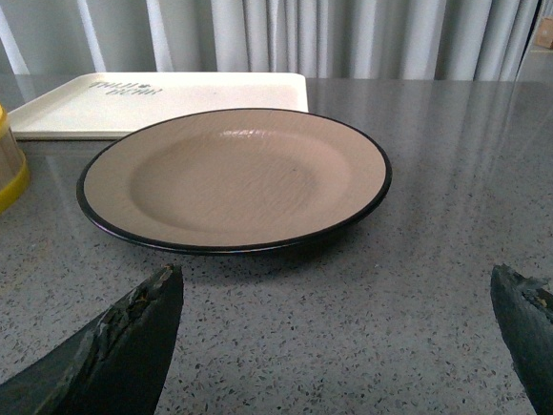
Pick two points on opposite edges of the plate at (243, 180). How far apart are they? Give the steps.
True size ≈ 21.2 cm
Edges: (77, 192), (391, 169)
Size in the image = √((391 - 77)² + (192 - 169)²) = 315 px
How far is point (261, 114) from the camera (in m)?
0.372
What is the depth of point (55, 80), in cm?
67.3
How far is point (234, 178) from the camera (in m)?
0.320
